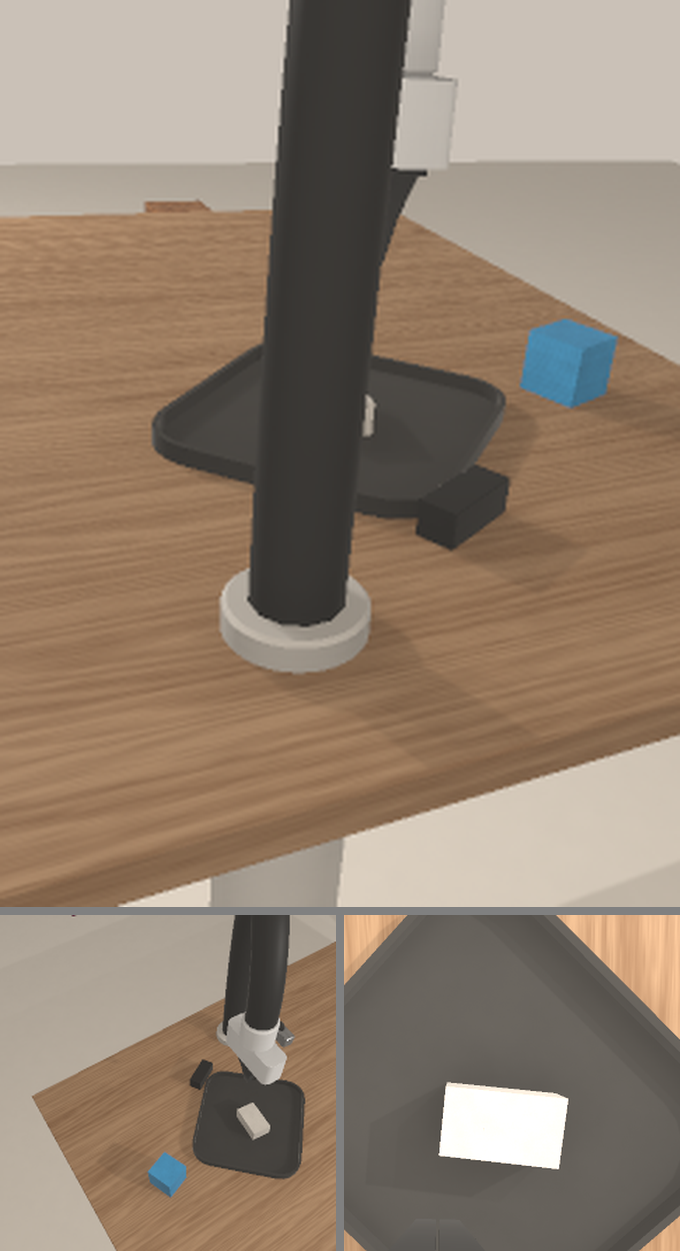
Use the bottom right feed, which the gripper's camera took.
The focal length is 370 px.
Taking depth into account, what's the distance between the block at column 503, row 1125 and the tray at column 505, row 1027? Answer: 6.9 cm.
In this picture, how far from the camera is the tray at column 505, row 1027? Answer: 25.7 cm.
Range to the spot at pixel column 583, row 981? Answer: 26.2 cm.
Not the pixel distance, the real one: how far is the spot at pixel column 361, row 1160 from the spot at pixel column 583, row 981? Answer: 20.0 cm.
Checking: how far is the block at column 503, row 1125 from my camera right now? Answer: 23.3 cm.
